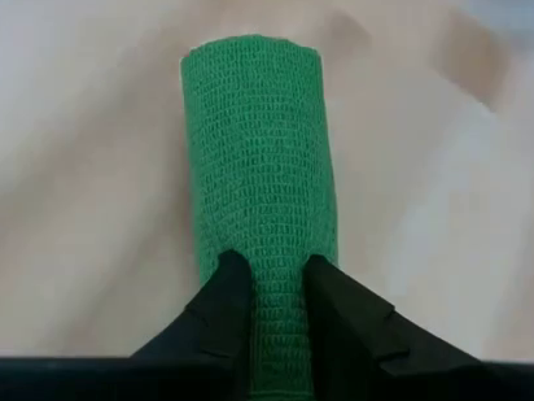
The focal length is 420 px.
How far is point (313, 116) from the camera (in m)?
0.123
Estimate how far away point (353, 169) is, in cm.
16.6
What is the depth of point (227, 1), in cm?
18.5
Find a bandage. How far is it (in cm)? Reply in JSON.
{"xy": [258, 186], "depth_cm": 10.8}
